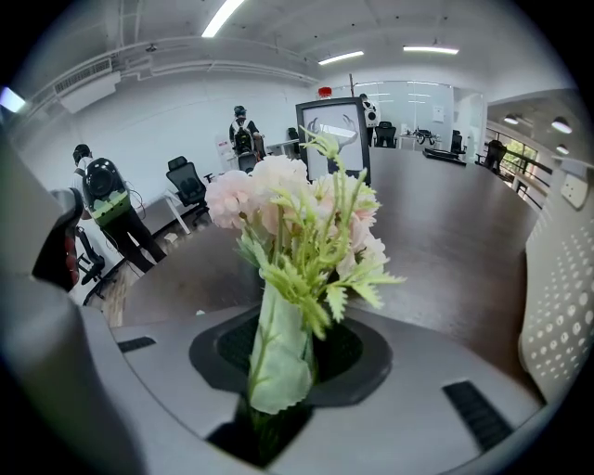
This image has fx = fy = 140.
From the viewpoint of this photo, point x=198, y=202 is 1.998 meters away.
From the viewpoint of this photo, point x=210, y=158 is 2.621 meters away.
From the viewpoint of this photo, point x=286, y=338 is 0.075 meters away.
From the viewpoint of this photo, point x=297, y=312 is 0.082 meters away.
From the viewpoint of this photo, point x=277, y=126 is 3.556 meters away.
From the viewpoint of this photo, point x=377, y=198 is 0.237 meters away.
